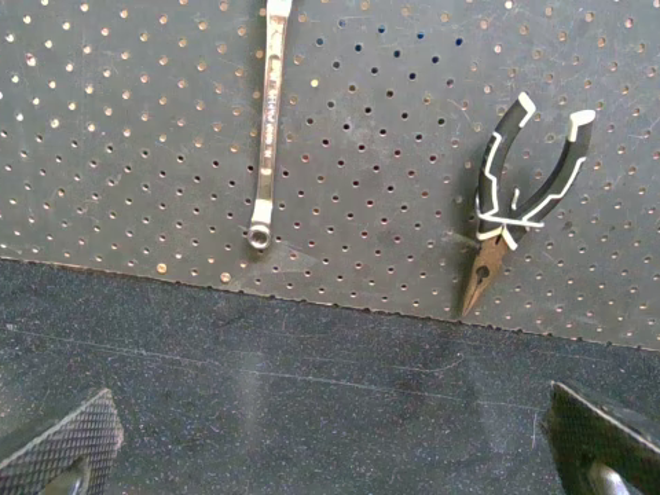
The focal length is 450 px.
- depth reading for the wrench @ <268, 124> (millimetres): 307
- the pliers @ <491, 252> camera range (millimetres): 322
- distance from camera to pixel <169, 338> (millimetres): 314
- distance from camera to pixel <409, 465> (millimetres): 254
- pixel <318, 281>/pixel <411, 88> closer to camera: pixel <411, 88>
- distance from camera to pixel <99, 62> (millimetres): 302
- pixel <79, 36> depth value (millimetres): 296
